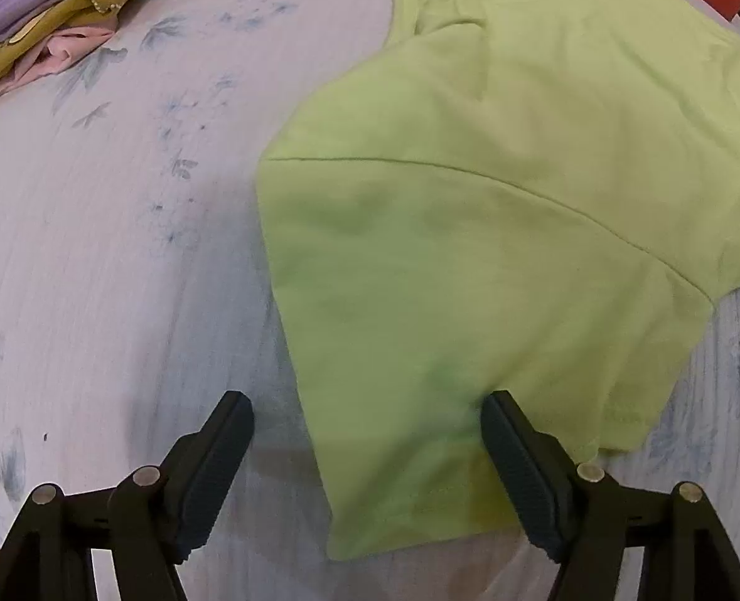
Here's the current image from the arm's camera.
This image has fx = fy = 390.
(1) By what amount is the lime green T-shirt seen at column 525, row 171 deeper than point column 351, row 531?
(A) 0.05 metres (B) 0.03 metres
Solution: B
(2) Tell me how far into the scene point column 620, row 243 sits, measured from the camera.
(A) 0.13 metres (B) 0.06 metres
Solution: A
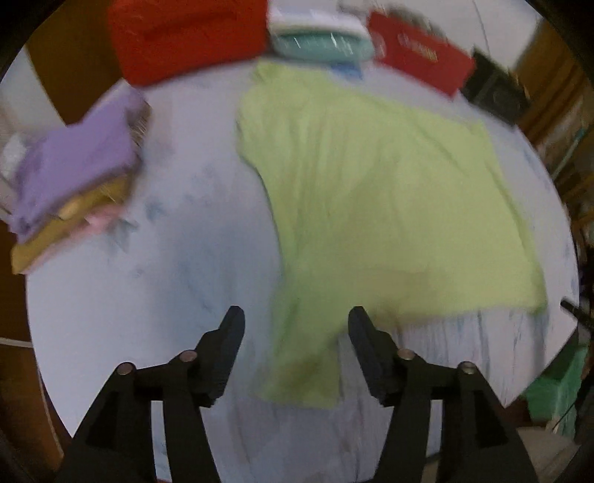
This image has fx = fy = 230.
(3) By what amount is the green shirt seen at column 371, row 193 deeper than the round table seen at column 178, row 237?
(A) 0.03 metres (B) 0.15 metres (C) 0.01 metres (D) 0.07 metres
Solution: A
(4) Tell me how far into the scene point column 361, row 391 sits, measured from the camera.
(A) 0.05 metres (B) 0.12 metres (C) 0.17 metres (D) 0.08 metres
Solution: C
